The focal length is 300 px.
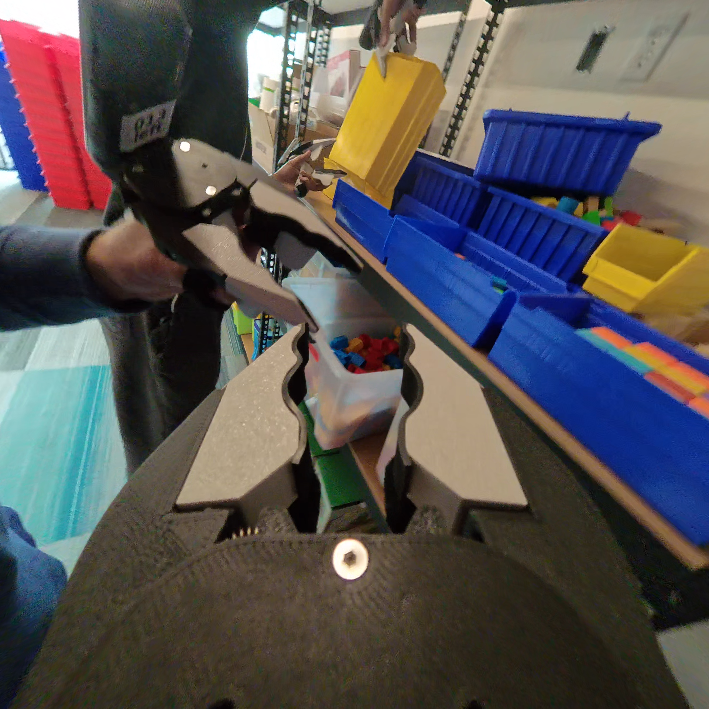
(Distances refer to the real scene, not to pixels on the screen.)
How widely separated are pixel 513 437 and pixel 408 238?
0.518m

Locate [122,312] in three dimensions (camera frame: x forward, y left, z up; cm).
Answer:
(26.5, 20.7, 3.7)

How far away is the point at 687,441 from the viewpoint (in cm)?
26.0

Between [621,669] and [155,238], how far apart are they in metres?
0.241

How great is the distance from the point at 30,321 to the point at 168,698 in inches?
13.89

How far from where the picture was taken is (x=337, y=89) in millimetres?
1111

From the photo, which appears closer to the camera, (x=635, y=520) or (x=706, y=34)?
(x=635, y=520)

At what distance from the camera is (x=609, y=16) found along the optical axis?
0.750 m

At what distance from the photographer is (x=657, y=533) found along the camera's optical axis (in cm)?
27.8

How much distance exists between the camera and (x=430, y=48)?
1216mm

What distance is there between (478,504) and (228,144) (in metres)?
0.786

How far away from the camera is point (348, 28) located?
5.489 ft

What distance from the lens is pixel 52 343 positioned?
5.410ft

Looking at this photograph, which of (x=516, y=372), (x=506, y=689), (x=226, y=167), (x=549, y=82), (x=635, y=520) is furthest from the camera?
(x=549, y=82)

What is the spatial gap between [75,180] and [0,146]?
137.6cm

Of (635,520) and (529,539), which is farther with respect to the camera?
(635,520)

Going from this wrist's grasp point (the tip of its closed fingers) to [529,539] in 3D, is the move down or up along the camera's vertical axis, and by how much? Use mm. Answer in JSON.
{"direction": "down", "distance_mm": 50}

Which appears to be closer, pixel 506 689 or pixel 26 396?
pixel 506 689

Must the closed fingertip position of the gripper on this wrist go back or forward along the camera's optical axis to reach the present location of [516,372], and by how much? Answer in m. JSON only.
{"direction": "forward", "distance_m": 0.246}

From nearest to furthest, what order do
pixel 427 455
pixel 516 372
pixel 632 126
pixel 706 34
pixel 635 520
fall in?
pixel 427 455, pixel 635 520, pixel 516 372, pixel 632 126, pixel 706 34

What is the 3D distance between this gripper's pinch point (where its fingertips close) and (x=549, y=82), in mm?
1221

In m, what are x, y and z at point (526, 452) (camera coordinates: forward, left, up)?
(0.073, -0.042, -0.024)

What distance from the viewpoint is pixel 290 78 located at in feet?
2.976

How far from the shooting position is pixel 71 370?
61.12 inches

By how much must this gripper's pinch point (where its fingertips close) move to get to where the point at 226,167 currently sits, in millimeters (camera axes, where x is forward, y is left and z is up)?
(63, 93, 121)

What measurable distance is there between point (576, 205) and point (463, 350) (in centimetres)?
34.9

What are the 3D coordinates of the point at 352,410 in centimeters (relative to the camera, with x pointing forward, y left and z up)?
(66.1, 0.5, -12.3)
